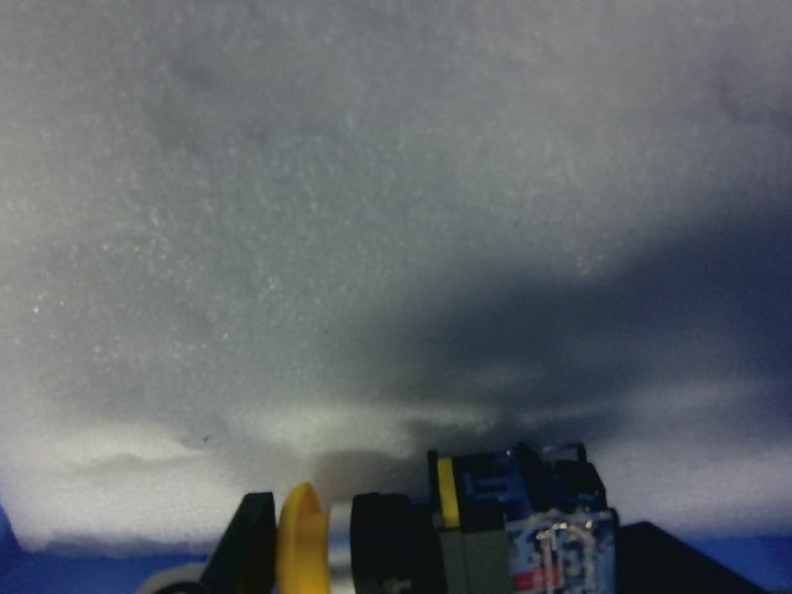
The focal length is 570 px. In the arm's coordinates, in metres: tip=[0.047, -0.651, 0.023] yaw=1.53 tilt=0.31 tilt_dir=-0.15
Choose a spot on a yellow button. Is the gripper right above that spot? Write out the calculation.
Yellow button: pixel (464, 543)
Where the gripper would land: (443, 505)
Offset right in the image: about 0.003 m
Offset up in the image: about 0.016 m (as if seen from straight overhead; perspective puts the point's pixel below the landing spot)
Image right, in the arm's axes = (cos(yaw), sin(yaw)) = (cos(1.53), sin(1.53)) = (0.041, 0.999)
Image up, in the arm's axes = (-sin(yaw), cos(yaw)) = (-0.999, 0.041)
Move = offset right * image right + offset up * image up = 0.003 * (0.041, 0.999) + 0.016 * (-0.999, 0.041) = (-0.016, 0.004) m
Target = tip + move = (0.047, -0.651) + (-0.016, 0.004) = (0.031, -0.647) m
Length of the move = sqrt((-0.016)^2 + 0.004^2) = 0.016 m
Lined up (within 0.02 m)? 0.016 < 0.02, so yes
